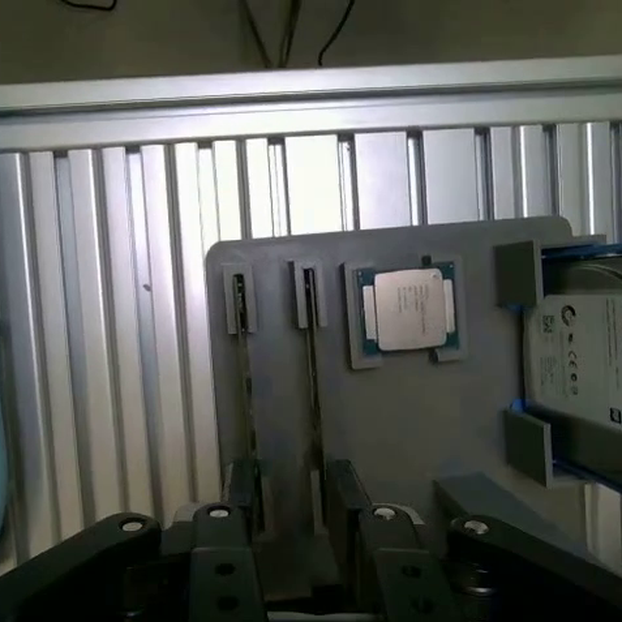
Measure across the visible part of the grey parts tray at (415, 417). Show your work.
True size ≈ 17.4 cm
Opposite edges: (216, 394), (521, 380)
Size in the image = √((521 − 216)² + (394 − 380)²) = 305 px
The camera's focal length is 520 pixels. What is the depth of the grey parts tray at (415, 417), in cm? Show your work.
Distance from the camera = focal length × true size / size in the image = 520 × 17.4 / 305 = 29.7 cm
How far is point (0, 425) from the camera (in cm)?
25.6
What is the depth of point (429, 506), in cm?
29.2
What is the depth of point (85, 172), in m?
0.288
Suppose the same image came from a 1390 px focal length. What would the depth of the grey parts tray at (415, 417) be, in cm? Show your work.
Distance from the camera = focal length × true size / size in the image = 1390 × 17.4 / 305 = 79.3 cm
